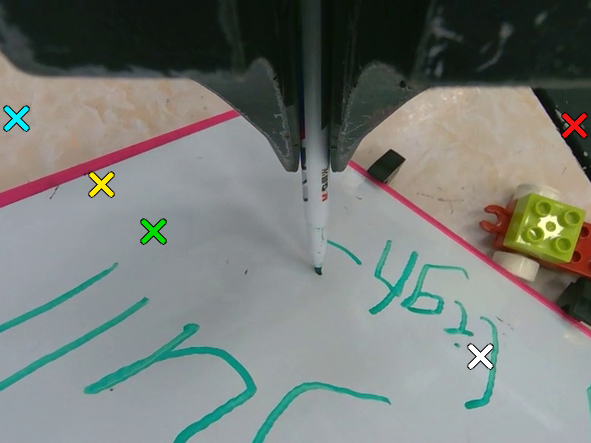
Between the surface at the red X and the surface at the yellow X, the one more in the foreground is the surface at the yellow X.
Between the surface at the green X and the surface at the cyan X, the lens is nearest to the surface at the green X.
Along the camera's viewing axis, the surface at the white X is 18.6 cm out.
